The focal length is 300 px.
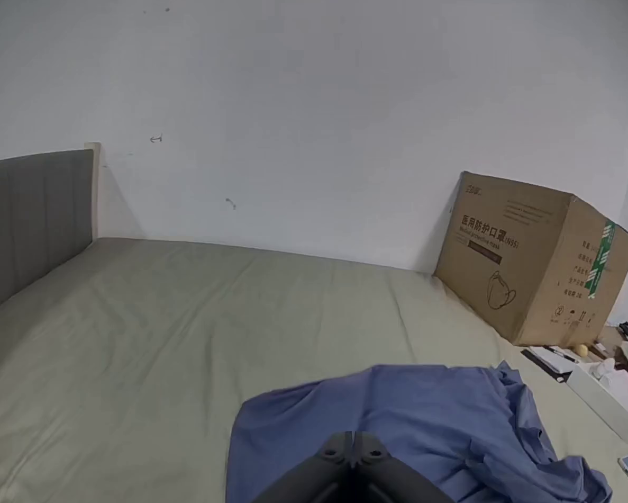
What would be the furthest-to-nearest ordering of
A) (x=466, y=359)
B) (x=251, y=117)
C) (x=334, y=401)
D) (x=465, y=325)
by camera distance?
(x=251, y=117) > (x=465, y=325) > (x=466, y=359) > (x=334, y=401)

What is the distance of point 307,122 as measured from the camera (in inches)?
43.09

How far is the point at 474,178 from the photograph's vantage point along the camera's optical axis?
1.121 metres

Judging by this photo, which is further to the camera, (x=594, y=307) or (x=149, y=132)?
(x=149, y=132)

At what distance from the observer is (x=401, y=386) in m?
0.466

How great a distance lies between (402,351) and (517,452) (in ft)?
1.118

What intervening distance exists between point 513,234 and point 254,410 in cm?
92.9

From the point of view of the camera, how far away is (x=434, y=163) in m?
1.190

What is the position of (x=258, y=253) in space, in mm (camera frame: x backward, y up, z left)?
(-1138, -6, 209)

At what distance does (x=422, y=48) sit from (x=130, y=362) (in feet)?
4.594

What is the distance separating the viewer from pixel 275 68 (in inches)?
40.10

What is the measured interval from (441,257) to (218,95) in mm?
1159

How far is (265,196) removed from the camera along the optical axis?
3.811 feet

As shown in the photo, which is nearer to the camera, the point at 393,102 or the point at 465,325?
the point at 465,325

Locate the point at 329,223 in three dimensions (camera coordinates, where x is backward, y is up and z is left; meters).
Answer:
(-1.224, 0.114, -0.063)

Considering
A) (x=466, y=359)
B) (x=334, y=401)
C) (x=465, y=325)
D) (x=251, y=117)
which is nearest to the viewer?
(x=334, y=401)

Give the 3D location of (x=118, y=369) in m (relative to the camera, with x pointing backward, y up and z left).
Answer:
(-0.431, -0.185, 0.349)

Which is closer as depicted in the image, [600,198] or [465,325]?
[465,325]

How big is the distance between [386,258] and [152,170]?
3.416ft

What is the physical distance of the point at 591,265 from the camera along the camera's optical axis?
2.280ft

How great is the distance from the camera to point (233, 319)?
0.658 m

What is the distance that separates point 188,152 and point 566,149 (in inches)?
72.22

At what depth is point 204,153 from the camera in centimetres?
108.5
